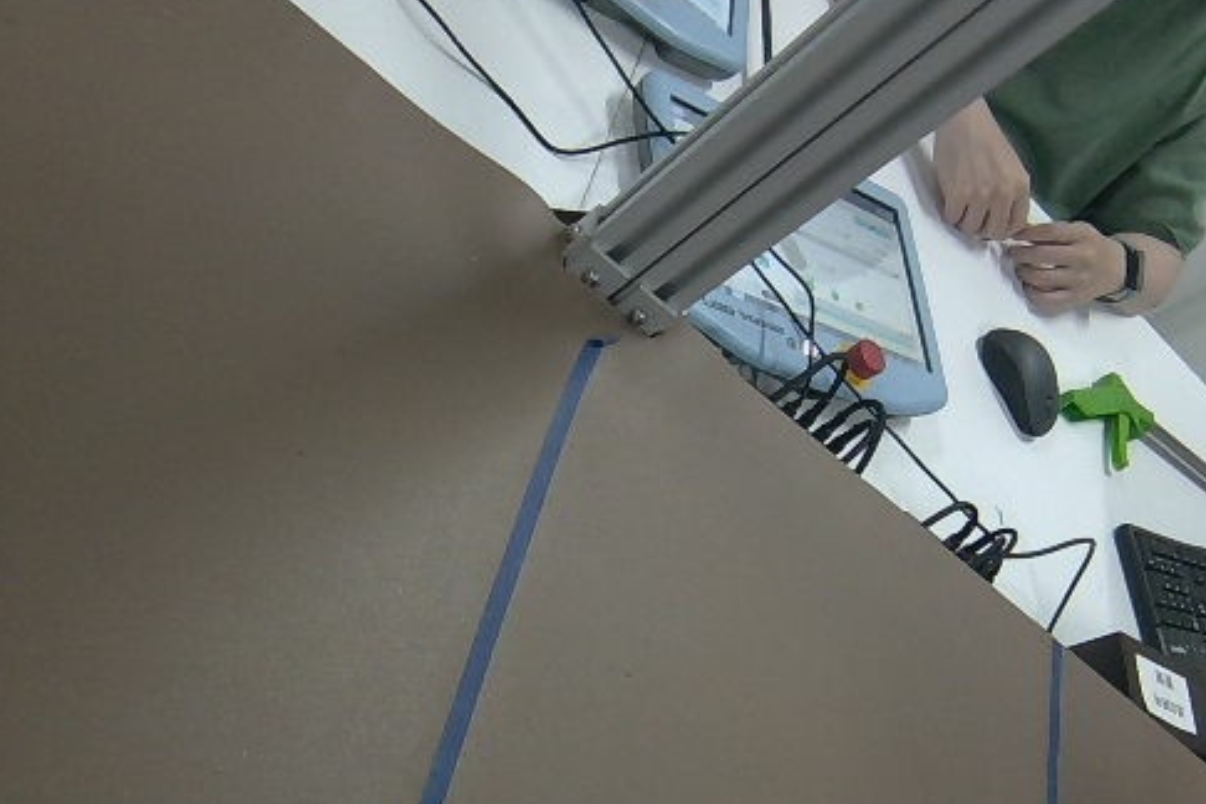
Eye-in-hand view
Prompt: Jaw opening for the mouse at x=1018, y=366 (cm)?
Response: roughly 6.0 centimetres

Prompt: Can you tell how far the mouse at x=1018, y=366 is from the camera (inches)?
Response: roughly 41.5 inches

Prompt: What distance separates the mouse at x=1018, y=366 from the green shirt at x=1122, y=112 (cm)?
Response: roughly 44.6 centimetres

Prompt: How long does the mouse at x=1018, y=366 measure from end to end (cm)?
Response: roughly 10.2 centimetres

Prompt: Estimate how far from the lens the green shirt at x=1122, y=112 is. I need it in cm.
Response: roughly 128.4 centimetres

